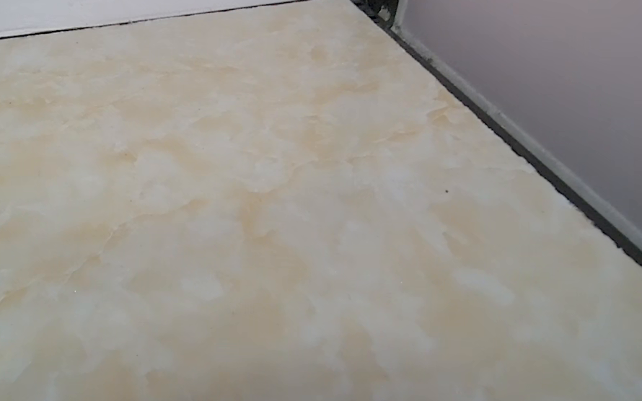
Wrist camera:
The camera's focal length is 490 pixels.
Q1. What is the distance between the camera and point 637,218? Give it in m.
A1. I'd say 0.368m.

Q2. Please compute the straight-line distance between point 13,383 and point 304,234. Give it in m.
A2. 0.157m

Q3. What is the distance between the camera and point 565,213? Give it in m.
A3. The depth is 0.319m.

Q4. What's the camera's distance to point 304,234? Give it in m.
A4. Maybe 0.271m.

